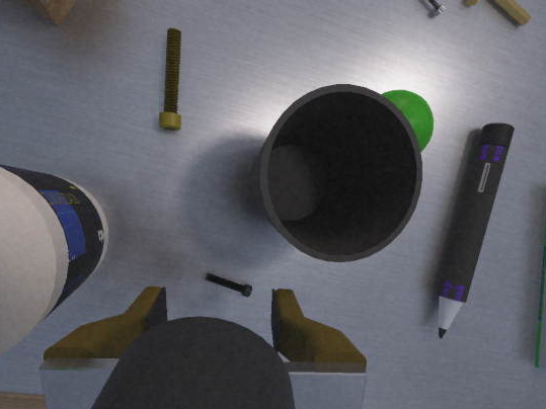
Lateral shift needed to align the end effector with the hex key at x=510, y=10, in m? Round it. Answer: 0.19 m to the right
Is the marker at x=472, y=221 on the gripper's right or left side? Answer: Right
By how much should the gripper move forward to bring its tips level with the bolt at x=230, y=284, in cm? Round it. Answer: 5 cm
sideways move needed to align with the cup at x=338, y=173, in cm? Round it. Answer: 7 cm to the right
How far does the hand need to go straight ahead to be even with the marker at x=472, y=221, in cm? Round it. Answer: 8 cm
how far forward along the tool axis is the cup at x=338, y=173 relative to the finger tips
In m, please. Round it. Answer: 0.06 m
